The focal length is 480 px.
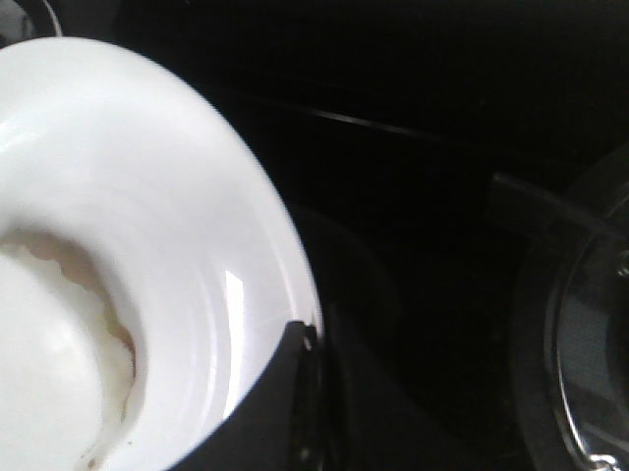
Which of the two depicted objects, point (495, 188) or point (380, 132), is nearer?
point (495, 188)

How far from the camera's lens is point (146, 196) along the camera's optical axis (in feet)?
0.463

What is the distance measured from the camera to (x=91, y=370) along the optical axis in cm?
14.1

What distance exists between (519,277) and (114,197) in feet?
0.457

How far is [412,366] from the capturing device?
18.7 centimetres

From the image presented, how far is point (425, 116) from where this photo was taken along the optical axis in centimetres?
21.6

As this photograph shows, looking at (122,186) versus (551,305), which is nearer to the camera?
(122,186)

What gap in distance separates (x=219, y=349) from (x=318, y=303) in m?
0.036

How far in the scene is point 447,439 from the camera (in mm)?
68

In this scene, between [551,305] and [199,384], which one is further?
[551,305]

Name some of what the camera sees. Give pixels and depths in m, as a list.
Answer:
- egg (59, 354): 0.142 m

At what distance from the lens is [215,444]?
0.220 ft

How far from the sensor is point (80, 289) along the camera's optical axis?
0.146 metres

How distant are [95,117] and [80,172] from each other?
18 millimetres

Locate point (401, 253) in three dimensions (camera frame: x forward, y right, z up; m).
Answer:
(0.204, 0.038, -0.012)

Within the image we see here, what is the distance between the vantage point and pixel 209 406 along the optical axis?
13.4 centimetres

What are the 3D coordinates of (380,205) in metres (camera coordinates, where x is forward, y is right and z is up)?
(0.212, 0.031, 0.008)

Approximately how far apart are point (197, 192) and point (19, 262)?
6.1 cm
